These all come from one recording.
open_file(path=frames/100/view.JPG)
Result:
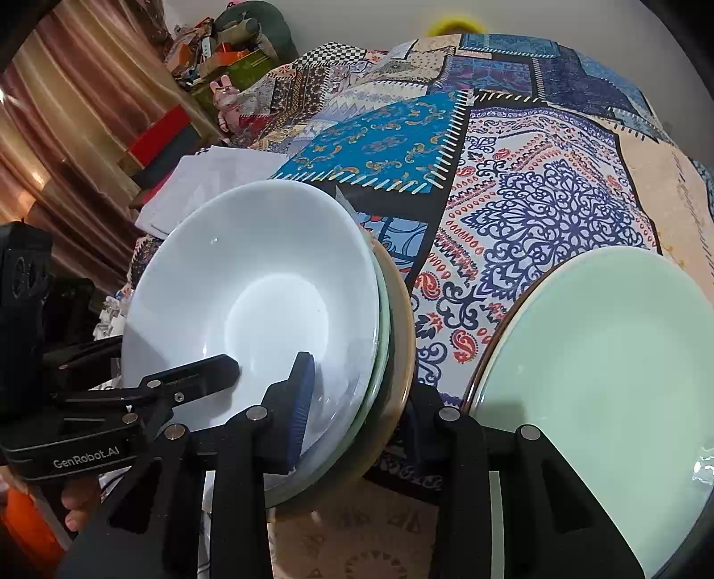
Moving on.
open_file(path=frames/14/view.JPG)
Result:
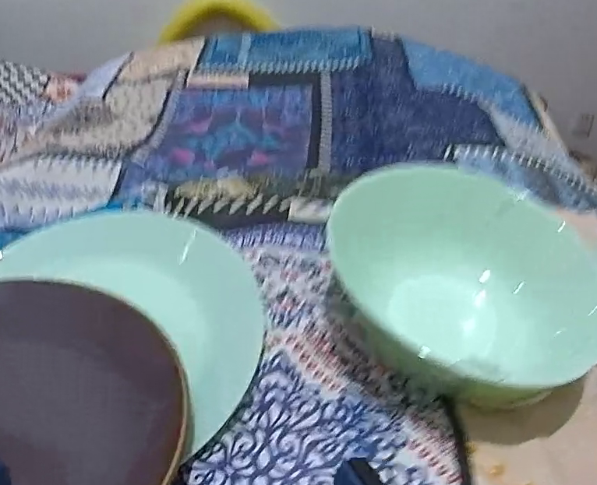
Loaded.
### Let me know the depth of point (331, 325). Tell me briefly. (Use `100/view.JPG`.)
The scene depth at point (331, 325) is 13.1cm.

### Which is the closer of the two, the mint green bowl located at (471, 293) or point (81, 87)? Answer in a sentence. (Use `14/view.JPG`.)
In the comparison between the mint green bowl located at (471, 293) and point (81, 87), the closer to the camera is the mint green bowl located at (471, 293).

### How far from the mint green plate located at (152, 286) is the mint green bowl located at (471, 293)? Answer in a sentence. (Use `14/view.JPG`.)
From the mint green bowl located at (471, 293) to the mint green plate located at (152, 286) it is 17.8cm.

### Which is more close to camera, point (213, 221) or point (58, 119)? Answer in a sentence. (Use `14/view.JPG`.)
Looking at point (213, 221) and point (58, 119), what sits nearer the lens is point (213, 221).

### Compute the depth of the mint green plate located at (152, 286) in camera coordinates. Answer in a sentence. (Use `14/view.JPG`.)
The mint green plate located at (152, 286) is at a depth of 25.5cm.

